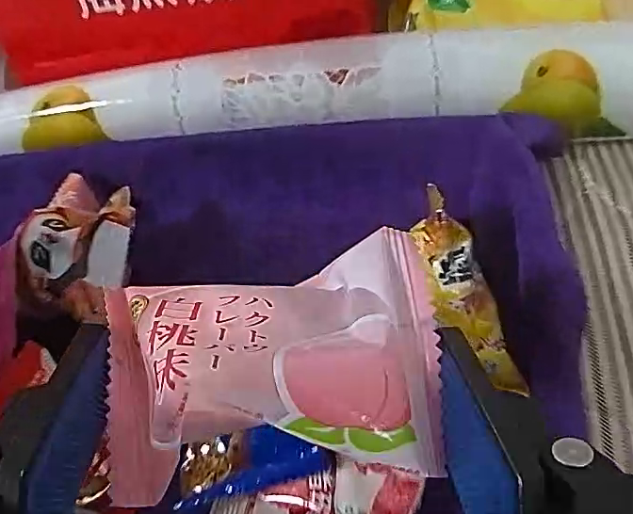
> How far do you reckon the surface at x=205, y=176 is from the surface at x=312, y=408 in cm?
18.9
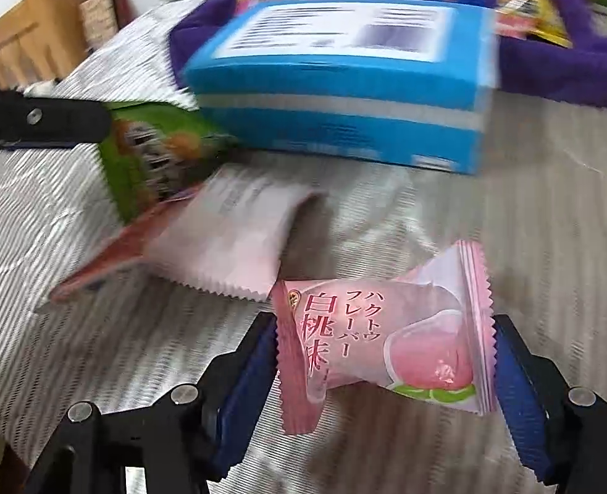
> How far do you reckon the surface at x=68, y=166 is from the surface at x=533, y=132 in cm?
33.4
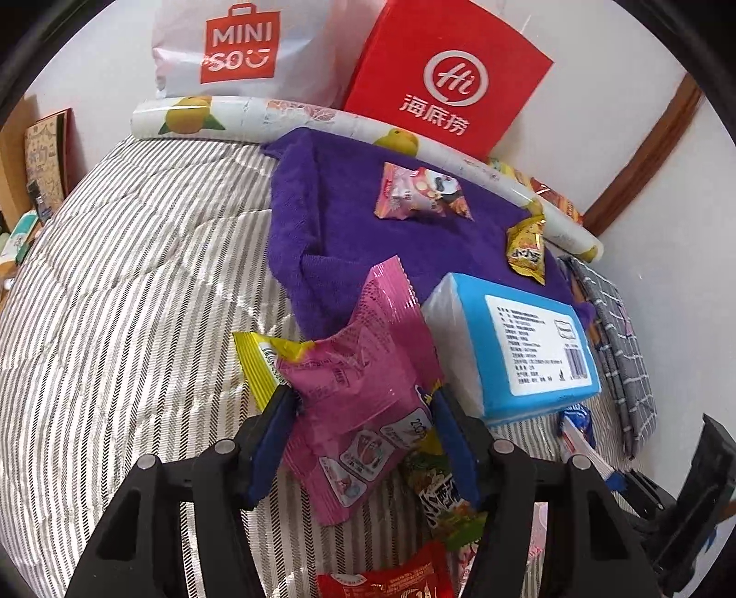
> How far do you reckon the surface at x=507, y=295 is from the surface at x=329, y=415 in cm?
13.4
